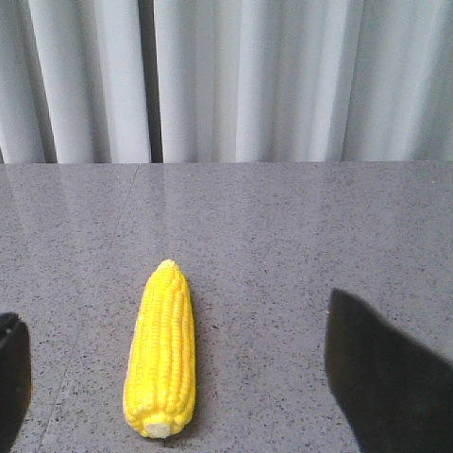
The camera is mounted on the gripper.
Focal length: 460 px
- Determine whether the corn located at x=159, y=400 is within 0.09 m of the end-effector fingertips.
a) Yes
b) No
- b
